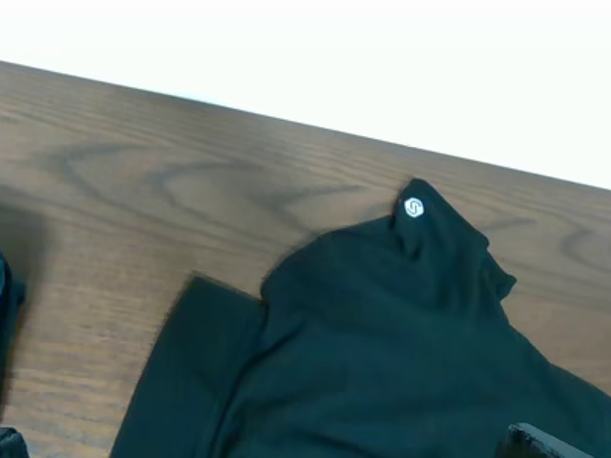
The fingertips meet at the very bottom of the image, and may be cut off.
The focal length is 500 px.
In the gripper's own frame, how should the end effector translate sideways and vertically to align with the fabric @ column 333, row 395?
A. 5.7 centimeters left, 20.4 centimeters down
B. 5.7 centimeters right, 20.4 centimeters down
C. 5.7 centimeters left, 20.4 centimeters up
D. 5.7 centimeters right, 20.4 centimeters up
B. 5.7 centimeters right, 20.4 centimeters down

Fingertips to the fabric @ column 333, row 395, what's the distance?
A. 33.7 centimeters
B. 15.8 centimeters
A. 33.7 centimeters

